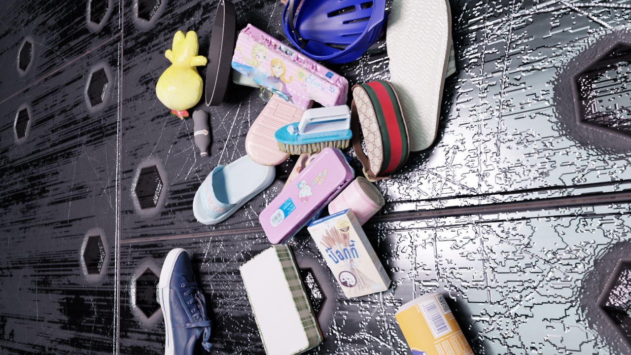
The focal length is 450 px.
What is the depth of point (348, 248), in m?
0.747
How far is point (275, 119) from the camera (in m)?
0.850
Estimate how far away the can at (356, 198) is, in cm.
77.8
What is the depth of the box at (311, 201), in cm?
82.0
